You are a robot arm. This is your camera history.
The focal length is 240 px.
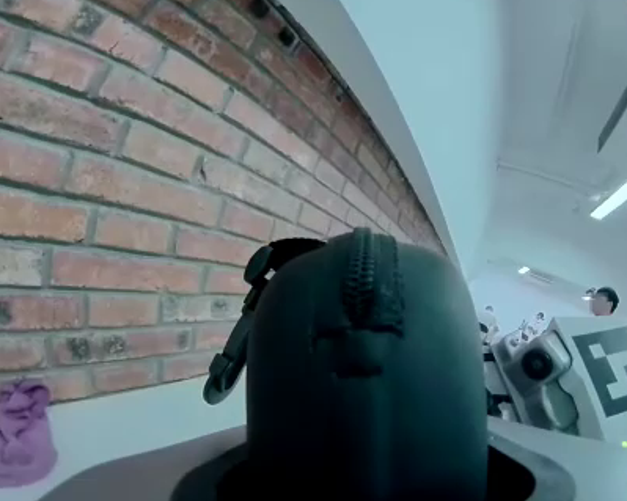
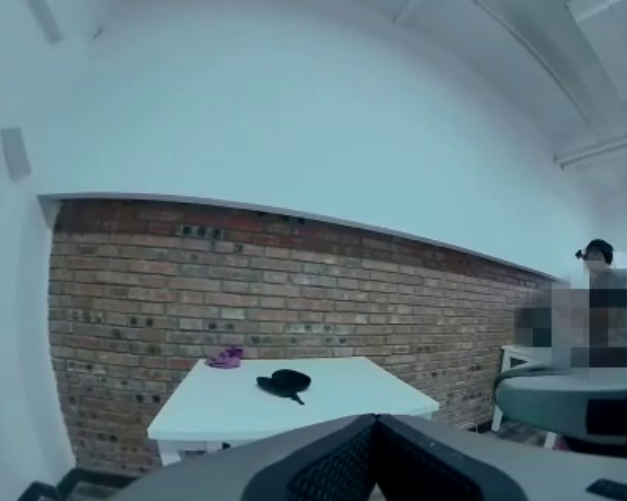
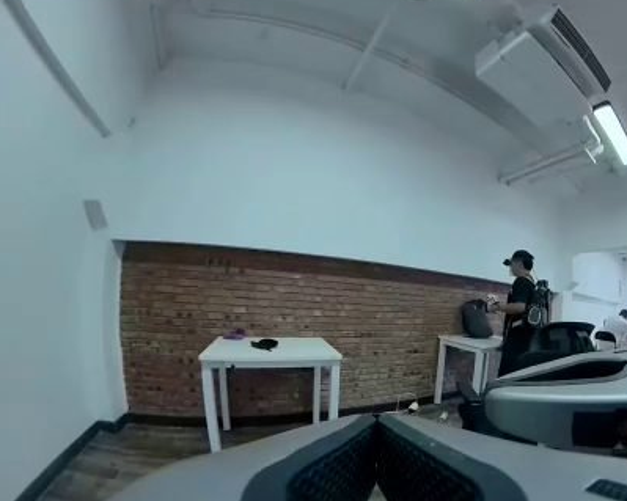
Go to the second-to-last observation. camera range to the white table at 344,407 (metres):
0.607
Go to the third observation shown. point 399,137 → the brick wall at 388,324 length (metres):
1.874
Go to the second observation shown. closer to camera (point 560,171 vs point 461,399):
point 461,399
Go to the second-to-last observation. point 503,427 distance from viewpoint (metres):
1.236
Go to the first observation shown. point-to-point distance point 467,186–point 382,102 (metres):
1.098
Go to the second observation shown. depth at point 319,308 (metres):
1.158
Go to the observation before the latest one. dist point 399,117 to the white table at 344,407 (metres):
1.478
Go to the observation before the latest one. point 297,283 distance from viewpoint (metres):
1.155
